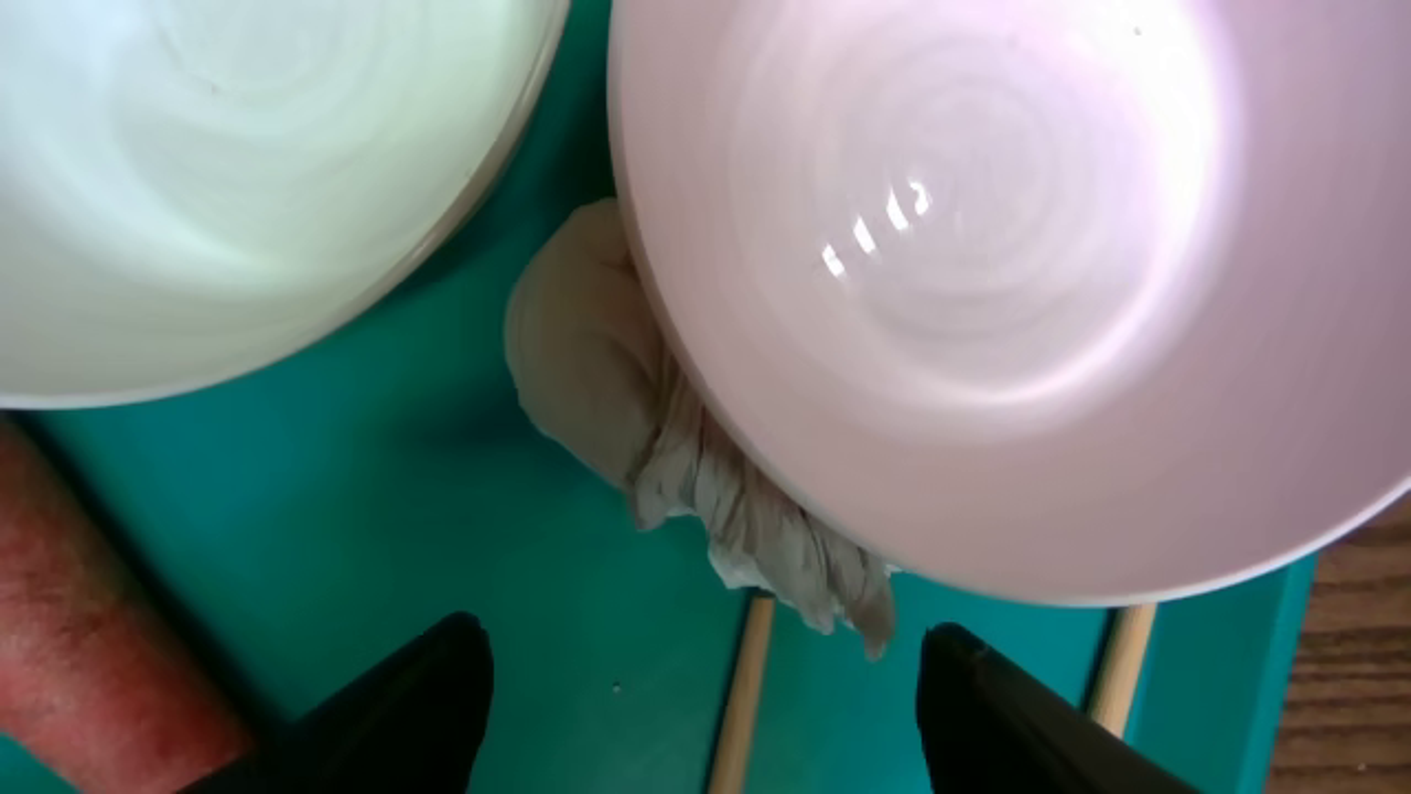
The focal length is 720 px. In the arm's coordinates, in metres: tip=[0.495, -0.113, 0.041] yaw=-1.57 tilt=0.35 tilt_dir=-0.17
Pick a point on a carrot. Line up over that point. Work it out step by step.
Carrot: pixel (115, 709)
Spot straight below the gripper: (689, 557)
Offset right in the image ≈ -0.091 m
Offset up in the image ≈ -0.019 m
Image right, in the arm's axes = (cos(yaw), sin(yaw)) = (cos(-1.57), sin(-1.57)) = (0.001, -1.000)
Image up, in the arm's axes = (-sin(yaw), cos(yaw)) = (1.000, 0.001)
Move = offset right · image right + offset up · image up = -0.091 · (0.001, -1.000) + (-0.019) · (1.000, 0.001) = (-0.019, 0.091) m
Target = tip + move = (0.495, -0.113) + (-0.019, 0.091) = (0.476, -0.022) m
Distance to move = √((-0.019)² + 0.091²) = 0.093 m
Lined up before the move (within 0.02 m)? 0.093 ≥ 0.02, so no
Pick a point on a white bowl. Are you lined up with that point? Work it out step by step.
White bowl: pixel (256, 144)
Spot straight below the gripper: (689, 557)
Offset right in the image ≈ -0.073 m
Offset up in the image ≈ 0.072 m
Image right, in the arm's axes = (cos(yaw), sin(yaw)) = (cos(-1.57), sin(-1.57)) = (0.001, -1.000)
Image up, in the arm's axes = (-sin(yaw), cos(yaw)) = (1.000, 0.001)
Move = offset right · image right + offset up · image up = -0.073 · (0.001, -1.000) + 0.072 · (1.000, 0.001) = (0.072, 0.073) m
Target = tip + move = (0.495, -0.113) + (0.072, 0.073) = (0.567, -0.040) m
Distance to move = √(0.072² + 0.073²) = 0.103 m
Lined up (within 0.02 m)? 0.103 ≥ 0.02, so no
